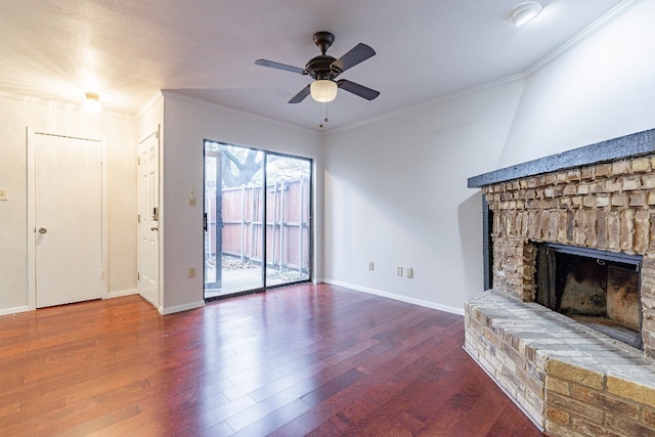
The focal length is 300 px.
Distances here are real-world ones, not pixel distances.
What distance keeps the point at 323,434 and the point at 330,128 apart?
13.5 ft

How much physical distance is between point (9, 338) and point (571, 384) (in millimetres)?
4298

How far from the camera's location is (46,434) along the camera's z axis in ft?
5.08

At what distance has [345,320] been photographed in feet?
10.5

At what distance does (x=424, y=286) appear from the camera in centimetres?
369

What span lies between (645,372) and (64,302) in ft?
17.4

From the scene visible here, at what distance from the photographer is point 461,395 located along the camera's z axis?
1904 millimetres

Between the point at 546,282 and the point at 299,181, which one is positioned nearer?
the point at 546,282

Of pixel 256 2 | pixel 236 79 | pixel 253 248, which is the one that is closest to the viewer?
pixel 256 2

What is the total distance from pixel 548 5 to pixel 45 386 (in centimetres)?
413

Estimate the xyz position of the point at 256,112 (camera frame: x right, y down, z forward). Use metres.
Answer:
(-0.96, -1.43, 4.05)

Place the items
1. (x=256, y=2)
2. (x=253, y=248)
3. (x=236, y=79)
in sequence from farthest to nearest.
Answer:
(x=253, y=248) → (x=236, y=79) → (x=256, y=2)

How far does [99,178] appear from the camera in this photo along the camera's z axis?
396 cm

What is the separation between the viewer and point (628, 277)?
6.84 feet

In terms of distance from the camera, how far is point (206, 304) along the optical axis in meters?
3.76

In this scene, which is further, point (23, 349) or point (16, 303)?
point (16, 303)

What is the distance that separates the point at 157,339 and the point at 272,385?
137 centimetres

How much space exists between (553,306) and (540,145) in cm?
129

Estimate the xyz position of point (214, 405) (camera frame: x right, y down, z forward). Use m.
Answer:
(-0.67, 1.11, 1.78)

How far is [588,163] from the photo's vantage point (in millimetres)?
1681

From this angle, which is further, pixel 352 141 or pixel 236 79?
pixel 352 141

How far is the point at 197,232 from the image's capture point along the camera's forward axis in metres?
3.67

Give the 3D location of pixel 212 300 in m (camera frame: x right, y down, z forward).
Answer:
(-1.49, 1.06, 3.90)
